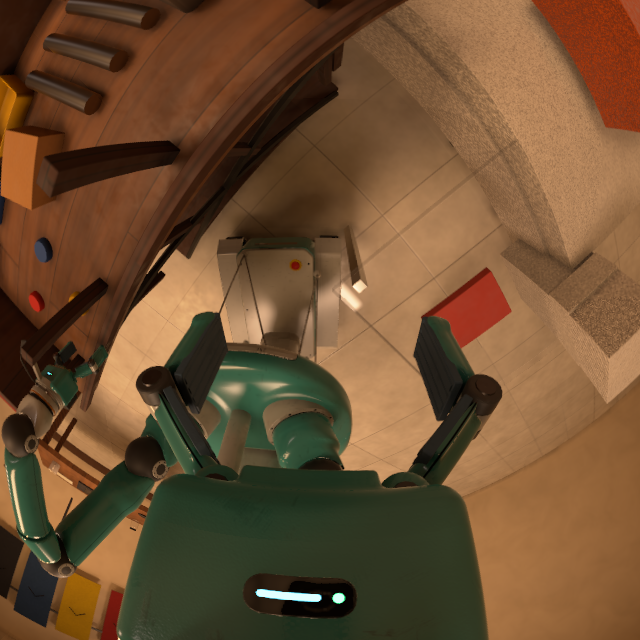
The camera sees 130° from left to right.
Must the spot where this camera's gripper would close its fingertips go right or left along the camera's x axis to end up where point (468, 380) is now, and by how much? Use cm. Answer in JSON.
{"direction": "right", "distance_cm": 5.4}

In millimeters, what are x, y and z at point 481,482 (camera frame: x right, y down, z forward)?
(1980, 1992, 2666)

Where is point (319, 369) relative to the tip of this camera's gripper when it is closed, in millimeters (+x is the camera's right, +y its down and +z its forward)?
(-1, 102, 480)

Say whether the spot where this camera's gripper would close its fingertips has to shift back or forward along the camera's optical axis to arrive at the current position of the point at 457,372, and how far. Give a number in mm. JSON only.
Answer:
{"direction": "back", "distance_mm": 41}

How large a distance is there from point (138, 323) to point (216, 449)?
1.143m

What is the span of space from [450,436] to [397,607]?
5.4cm

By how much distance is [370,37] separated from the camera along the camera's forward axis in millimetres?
507

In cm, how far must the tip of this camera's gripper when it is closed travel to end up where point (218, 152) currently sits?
25.8

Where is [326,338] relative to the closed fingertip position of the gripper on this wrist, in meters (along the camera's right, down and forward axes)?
(0.030, 0.078, 1.150)

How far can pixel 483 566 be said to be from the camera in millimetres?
1996

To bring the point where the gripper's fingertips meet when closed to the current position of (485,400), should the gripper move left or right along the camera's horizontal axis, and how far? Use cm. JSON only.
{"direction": "right", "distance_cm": 5.7}

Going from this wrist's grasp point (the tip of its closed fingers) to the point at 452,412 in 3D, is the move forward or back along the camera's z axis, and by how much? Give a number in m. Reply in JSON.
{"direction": "back", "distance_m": 0.056}

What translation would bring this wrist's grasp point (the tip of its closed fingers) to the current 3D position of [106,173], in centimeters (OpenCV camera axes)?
(-19.2, -13.8, 4.2)

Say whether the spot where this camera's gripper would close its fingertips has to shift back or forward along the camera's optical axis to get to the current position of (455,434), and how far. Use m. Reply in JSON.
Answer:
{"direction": "back", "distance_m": 0.063}

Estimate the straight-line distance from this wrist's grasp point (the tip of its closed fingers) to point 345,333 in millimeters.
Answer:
1330

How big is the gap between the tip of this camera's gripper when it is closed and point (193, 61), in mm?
364

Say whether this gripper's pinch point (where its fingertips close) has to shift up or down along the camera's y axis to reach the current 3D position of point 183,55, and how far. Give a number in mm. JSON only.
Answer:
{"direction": "up", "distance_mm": 332}

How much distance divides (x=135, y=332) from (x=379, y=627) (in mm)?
1899

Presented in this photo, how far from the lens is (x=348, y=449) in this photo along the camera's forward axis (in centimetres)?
210.5

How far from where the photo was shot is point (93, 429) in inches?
93.96
